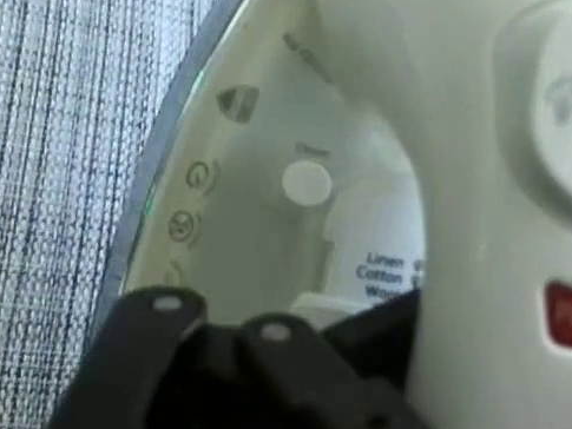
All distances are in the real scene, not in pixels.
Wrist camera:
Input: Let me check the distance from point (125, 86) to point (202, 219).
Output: Approximately 13.1 centimeters.
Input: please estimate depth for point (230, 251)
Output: Approximately 17.7 centimeters.
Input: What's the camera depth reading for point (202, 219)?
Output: Approximately 17.7 centimeters.
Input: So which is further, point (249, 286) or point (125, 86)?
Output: Point (125, 86).
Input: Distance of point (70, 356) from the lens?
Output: Approximately 26.0 centimeters.
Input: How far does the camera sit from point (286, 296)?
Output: Approximately 17.4 centimeters.
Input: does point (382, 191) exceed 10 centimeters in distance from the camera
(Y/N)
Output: Y.
